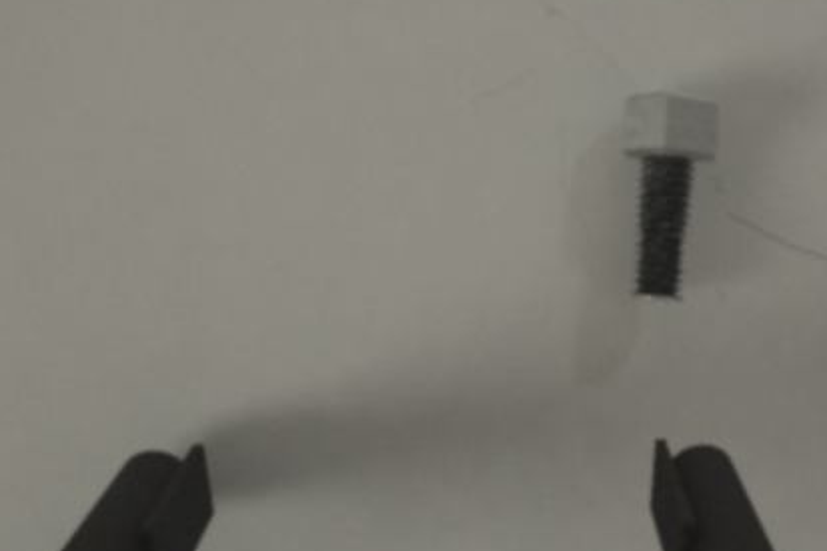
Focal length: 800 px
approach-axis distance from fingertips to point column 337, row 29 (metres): 0.033
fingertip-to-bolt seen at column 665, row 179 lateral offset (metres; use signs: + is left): -0.039
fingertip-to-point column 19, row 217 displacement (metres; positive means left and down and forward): 0.062, -0.039, 0.012
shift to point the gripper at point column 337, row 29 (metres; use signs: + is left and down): 0.016, -0.065
